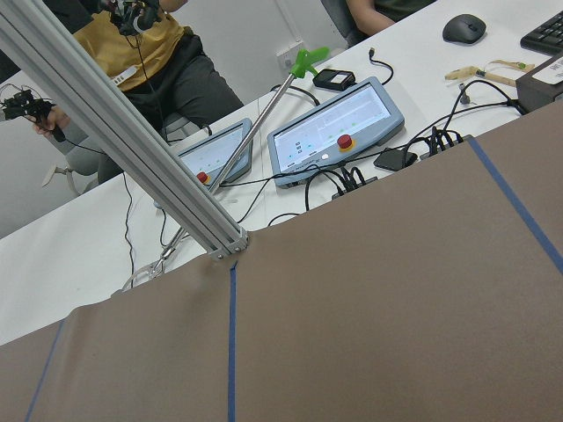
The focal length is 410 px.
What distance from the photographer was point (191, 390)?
1.757 feet

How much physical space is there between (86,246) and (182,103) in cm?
62.8

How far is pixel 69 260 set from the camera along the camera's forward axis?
1177mm

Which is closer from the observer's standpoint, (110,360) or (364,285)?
(364,285)

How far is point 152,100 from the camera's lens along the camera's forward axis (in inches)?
59.82

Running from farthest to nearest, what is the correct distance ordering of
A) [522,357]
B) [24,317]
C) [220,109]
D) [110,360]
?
[220,109] > [24,317] > [110,360] > [522,357]

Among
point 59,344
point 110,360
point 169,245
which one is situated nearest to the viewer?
point 110,360

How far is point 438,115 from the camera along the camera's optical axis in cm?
80.3

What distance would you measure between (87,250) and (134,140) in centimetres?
77.5

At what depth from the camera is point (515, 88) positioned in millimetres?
748

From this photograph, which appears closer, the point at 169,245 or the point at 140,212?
the point at 169,245

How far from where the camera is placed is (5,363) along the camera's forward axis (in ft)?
2.611

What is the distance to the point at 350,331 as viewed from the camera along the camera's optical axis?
0.479 m

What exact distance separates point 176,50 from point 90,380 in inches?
47.62

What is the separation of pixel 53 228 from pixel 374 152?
1.140m

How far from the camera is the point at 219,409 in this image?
0.497 meters

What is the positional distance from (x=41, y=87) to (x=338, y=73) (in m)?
0.774

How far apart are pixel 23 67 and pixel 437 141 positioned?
587 mm

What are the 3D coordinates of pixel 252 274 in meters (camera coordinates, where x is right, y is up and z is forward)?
(-0.046, -0.099, 0.619)

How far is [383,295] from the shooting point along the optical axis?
48.7 cm

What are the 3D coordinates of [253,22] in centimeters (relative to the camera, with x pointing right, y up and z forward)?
(-15.9, 103.7, 225.1)

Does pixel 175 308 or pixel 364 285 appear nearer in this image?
pixel 364 285

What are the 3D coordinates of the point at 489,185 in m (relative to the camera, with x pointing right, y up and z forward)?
(0.262, 0.030, 0.515)
